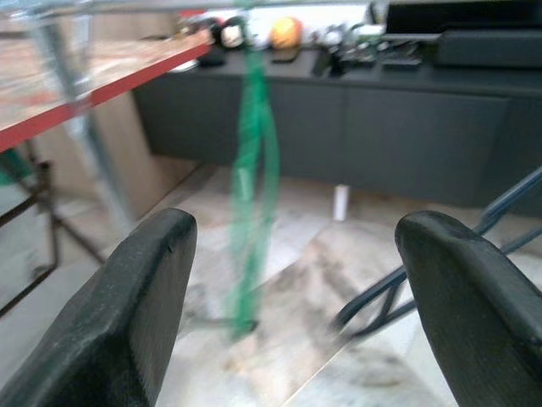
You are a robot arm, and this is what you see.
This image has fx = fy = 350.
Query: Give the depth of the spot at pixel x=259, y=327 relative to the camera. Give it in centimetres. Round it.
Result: Looks like 90 cm.
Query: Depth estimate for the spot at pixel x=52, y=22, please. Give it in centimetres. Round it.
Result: About 33 cm.
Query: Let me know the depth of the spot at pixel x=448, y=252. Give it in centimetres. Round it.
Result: Roughly 8 cm.
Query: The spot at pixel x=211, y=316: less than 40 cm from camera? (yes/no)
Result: No.
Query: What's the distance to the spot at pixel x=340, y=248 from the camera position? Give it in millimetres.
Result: About 1110 mm from the camera.
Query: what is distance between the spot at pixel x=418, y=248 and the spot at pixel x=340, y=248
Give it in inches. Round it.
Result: Best guess: 41 in.
